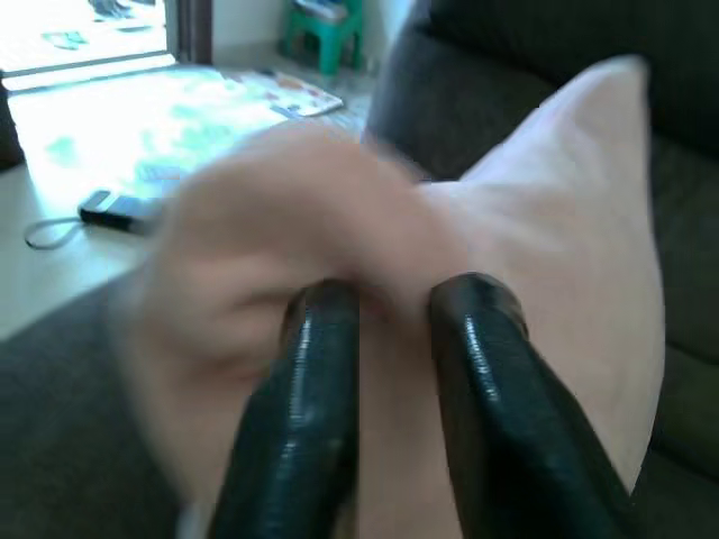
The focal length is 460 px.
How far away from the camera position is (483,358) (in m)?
0.066

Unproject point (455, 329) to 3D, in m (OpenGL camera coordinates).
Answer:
(0.016, -0.010, -0.075)

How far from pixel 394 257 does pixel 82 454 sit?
0.237m

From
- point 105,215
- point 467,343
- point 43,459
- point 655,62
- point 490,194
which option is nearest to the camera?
point 467,343

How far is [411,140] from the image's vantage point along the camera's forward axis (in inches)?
20.63

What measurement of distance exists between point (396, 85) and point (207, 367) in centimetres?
50.3

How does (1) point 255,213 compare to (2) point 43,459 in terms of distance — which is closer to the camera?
(1) point 255,213

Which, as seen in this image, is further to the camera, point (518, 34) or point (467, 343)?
point (518, 34)

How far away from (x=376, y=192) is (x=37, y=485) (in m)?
0.242

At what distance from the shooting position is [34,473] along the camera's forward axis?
228 millimetres

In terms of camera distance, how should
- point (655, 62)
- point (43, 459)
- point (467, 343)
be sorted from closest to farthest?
point (467, 343), point (43, 459), point (655, 62)

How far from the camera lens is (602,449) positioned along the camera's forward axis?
0.061 metres

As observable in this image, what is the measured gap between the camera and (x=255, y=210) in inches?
3.62

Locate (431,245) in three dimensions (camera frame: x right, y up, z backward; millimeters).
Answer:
(15, 5, -99)

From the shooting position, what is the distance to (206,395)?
4.12 inches

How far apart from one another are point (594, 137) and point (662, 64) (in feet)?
0.714

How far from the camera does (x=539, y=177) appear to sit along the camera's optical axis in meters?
0.223

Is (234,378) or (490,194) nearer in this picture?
(234,378)

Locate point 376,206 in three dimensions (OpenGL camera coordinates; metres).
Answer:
(0.003, 0.013, -0.097)

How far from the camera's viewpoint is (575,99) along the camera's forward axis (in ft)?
1.009

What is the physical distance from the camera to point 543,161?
0.810ft

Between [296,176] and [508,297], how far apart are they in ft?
0.157

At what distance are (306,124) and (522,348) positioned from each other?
0.228 ft
